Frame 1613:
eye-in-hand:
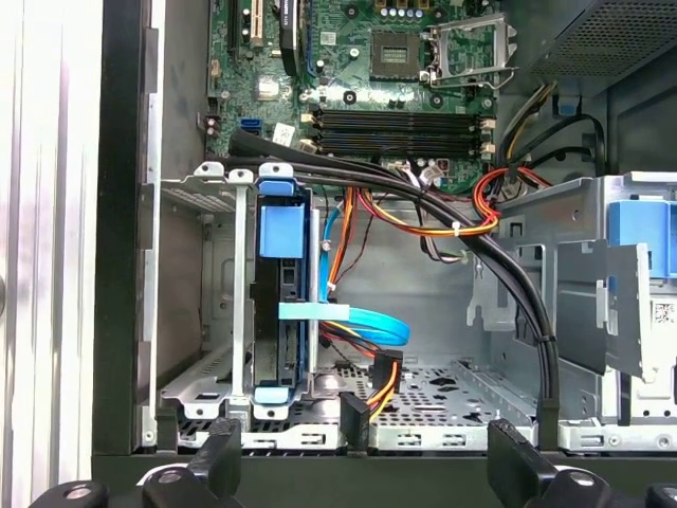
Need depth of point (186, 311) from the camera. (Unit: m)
0.314
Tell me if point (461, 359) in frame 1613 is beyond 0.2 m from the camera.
yes
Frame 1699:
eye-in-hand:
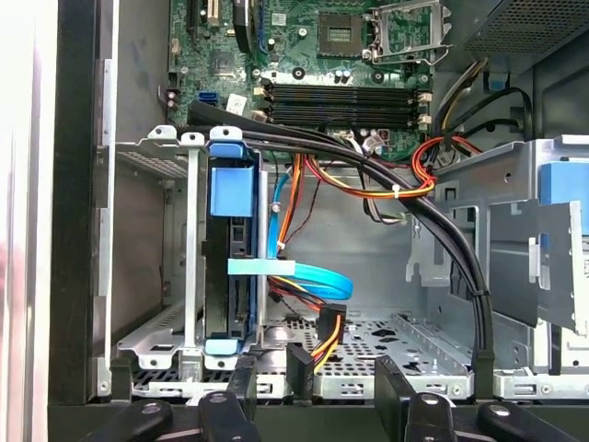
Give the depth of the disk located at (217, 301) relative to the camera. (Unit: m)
0.198
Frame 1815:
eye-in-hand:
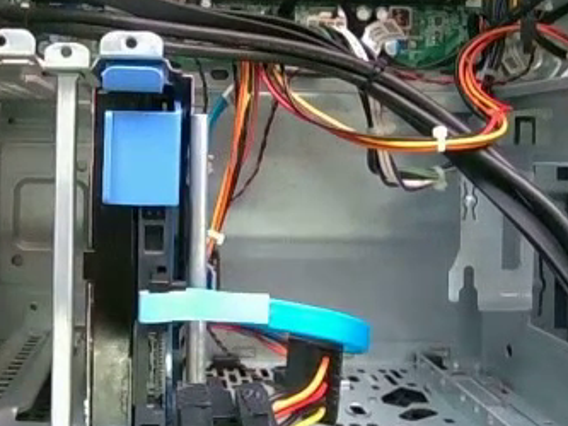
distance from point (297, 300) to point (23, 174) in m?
0.154
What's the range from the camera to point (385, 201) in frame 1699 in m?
0.348
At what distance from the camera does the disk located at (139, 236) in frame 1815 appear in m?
0.189
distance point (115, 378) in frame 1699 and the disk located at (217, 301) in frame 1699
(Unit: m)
0.062
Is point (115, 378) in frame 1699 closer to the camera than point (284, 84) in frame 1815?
yes
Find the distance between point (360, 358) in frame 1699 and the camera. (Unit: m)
0.241
